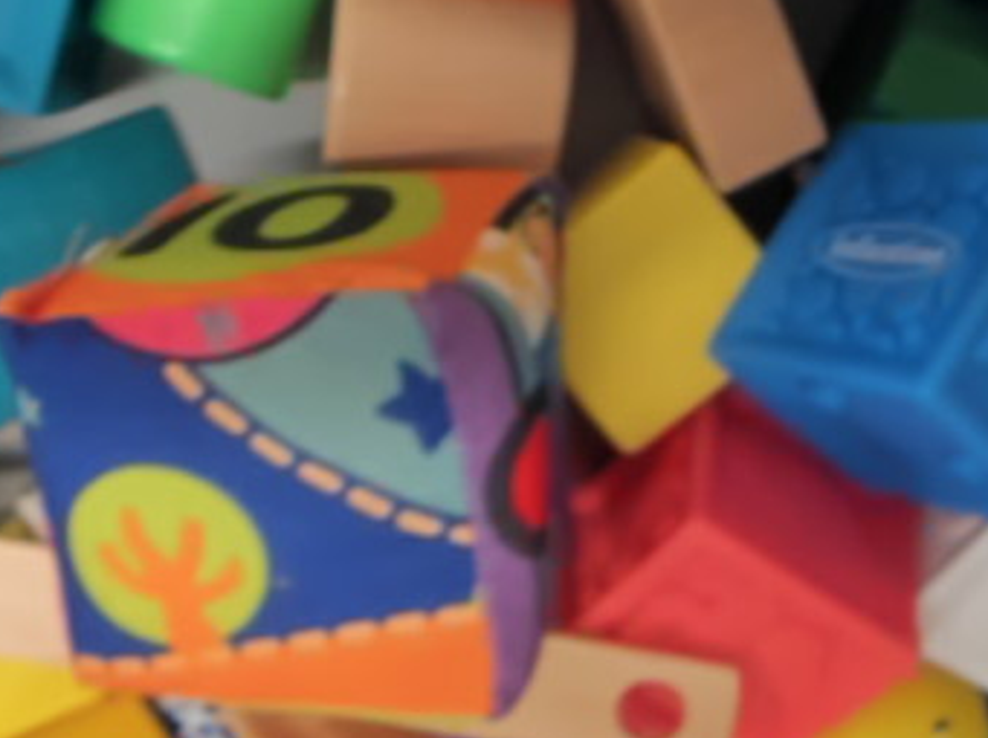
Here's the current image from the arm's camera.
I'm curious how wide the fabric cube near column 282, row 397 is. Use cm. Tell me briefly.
About 8.2 cm, judging by the image.
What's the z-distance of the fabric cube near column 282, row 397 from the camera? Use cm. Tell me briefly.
Approximately 22.2 cm.
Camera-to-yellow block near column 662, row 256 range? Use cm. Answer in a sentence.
It's roughly 28.7 cm from the lens.
